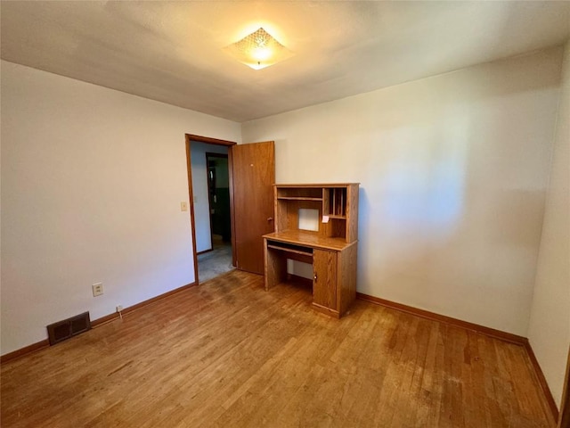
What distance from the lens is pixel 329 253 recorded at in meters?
2.39

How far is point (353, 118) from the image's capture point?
104 inches

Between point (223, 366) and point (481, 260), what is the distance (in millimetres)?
2377

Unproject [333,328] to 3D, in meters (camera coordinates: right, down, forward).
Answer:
(0.47, 1.11, 2.24)

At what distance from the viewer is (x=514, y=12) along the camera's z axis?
1336 mm

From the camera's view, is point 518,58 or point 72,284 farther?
point 72,284

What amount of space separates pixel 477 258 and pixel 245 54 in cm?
258

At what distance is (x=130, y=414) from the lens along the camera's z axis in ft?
4.70

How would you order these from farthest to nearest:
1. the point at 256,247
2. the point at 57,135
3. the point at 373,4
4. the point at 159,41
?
the point at 256,247 > the point at 57,135 > the point at 159,41 > the point at 373,4

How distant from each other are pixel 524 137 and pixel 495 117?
0.86 feet

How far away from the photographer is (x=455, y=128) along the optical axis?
82.4 inches

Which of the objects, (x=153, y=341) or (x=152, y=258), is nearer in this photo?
(x=153, y=341)

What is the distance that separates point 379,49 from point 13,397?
351 cm

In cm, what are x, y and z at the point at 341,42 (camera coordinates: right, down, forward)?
(39, -119, 160)

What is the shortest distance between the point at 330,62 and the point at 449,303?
96.8 inches

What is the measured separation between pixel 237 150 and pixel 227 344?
8.67ft

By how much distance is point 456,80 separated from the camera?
206 centimetres

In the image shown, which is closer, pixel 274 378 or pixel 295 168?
pixel 274 378

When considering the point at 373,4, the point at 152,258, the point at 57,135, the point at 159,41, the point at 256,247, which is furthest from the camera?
the point at 256,247

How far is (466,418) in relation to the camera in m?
1.38

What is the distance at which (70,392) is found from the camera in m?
1.59

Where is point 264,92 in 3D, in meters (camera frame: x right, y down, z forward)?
(-0.23, -1.31, 2.49)

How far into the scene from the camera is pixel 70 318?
2.15 meters
